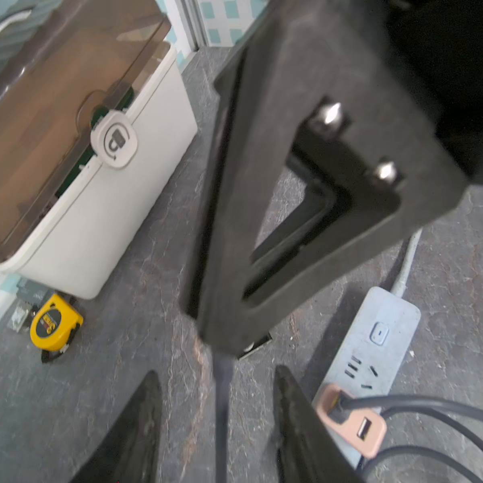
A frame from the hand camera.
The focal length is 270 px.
Is the white power strip right of the gripper or left of it?

right

How far does the TCP still need to travel forward to reach the level of the white power strip in centimeters? Roughly is fine. Just the number.

10

